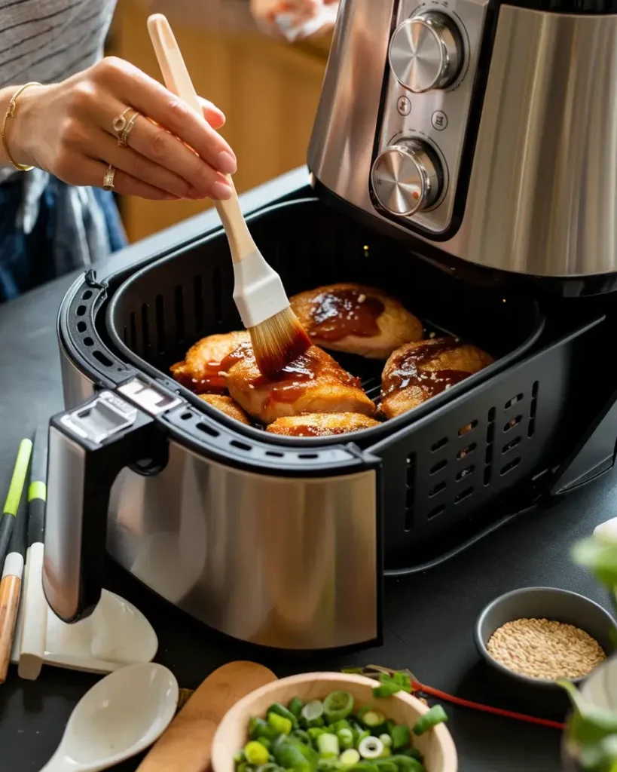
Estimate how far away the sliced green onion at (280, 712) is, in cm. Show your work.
Edge pixels: (269, 707), (297, 720)
Physical size ≈ 2.3 cm
Size in pixels = √((297 - 269)² + (720 - 707)²) = 31 px
Focal length ≈ 1030 px
Depth = focal length × physical size / size in pixels = 1030 × 2.3 / 31 = 76.4 cm
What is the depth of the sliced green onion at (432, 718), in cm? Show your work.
Edge pixels: (412, 730), (446, 713)
Physical size ≈ 2.6 cm
Size in pixels = √((446 - 412)² + (730 - 713)²) = 38 px
Depth = focal length × physical size / size in pixels = 1030 × 2.6 / 38 = 70.5 cm
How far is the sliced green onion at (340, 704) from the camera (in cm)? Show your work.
Edge pixels: (322, 705), (354, 705)
Physical size ≈ 2.3 cm
Size in pixels = 354 - 322 = 32 px
Depth = focal length × physical size / size in pixels = 1030 × 2.3 / 32 = 74.0 cm
